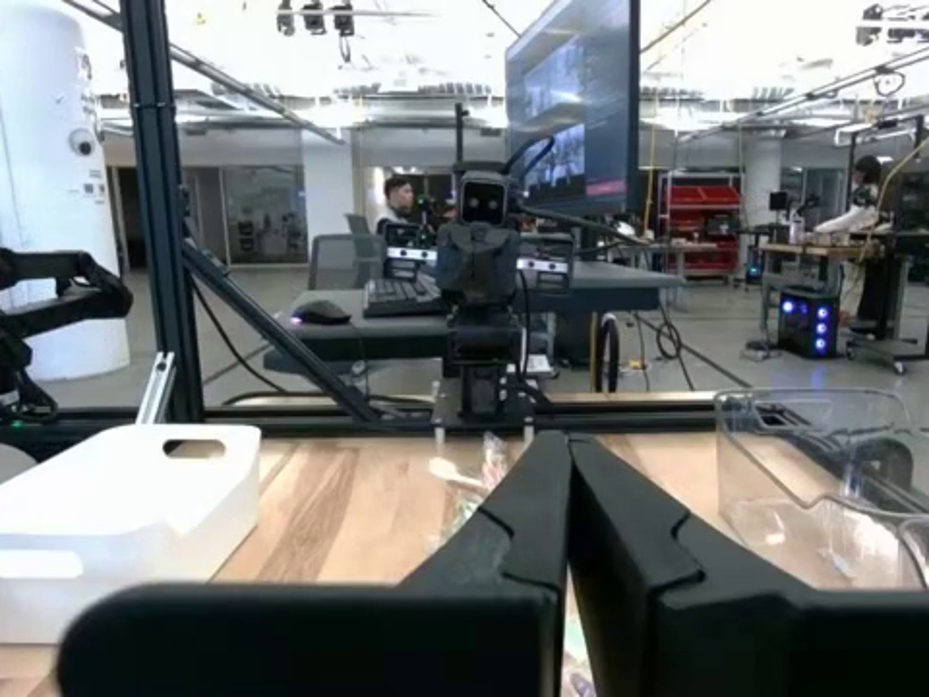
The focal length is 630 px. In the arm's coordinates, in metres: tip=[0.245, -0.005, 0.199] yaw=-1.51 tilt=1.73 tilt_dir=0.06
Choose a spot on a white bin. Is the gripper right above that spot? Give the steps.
White bin: pixel (28, 564)
Spot straight below the gripper: below the picture
Error right in the picture ≈ -0.302 m
Error up in the picture ≈ 0.242 m
Picture right, in the arm's axes = (cos(yaw), sin(yaw)) = (cos(-1.51), sin(-1.51)) = (0.061, -0.998)
Picture up, in the arm's axes = (-sin(yaw), cos(yaw)) = (0.998, 0.061)
Move = error right × picture right + error up × picture up = -0.302 × (0.061, -0.998) + 0.242 × (0.998, 0.061) = (0.223, 0.316) m
New position = tip + move = (0.245, -0.005) + (0.223, 0.316) = (0.468, 0.311) m
Distance to move = √(0.223² + 0.316²) = 0.387 m
Lined up (within 0.02 m)? 0.387 ≥ 0.02, so no
